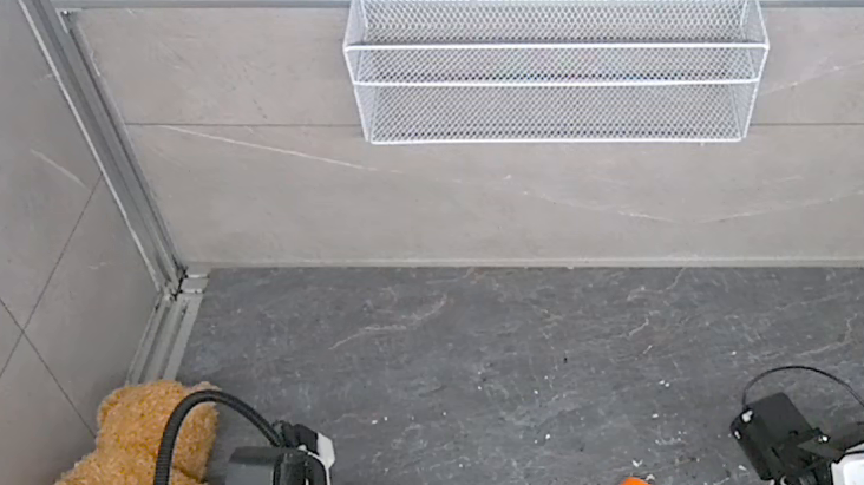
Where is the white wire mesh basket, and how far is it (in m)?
(421, 78), 0.955 m
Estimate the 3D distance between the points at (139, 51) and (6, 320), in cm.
34.7
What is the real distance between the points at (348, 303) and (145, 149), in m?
0.33
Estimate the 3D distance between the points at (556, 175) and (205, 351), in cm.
52.1
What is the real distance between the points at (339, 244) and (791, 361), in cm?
65.2
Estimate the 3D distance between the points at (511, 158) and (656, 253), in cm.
26.4
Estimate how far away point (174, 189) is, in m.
1.16
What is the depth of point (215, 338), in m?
1.16
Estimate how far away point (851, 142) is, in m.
1.11
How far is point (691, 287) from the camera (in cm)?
121.8
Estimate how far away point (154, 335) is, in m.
1.23
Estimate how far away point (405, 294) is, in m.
1.21
